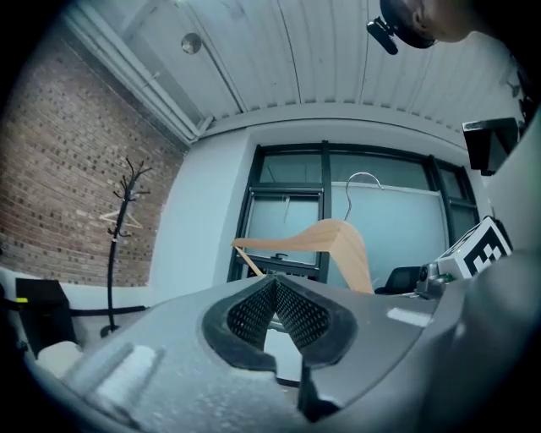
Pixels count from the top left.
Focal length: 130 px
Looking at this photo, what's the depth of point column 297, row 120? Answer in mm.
about 1296 mm

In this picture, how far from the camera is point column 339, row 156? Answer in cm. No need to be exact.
about 143 cm

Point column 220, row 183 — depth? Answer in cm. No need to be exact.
about 130 cm

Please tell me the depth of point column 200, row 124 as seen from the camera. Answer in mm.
about 1518 mm

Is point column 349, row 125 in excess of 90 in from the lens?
no

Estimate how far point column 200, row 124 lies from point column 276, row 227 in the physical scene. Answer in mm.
about 1846 mm

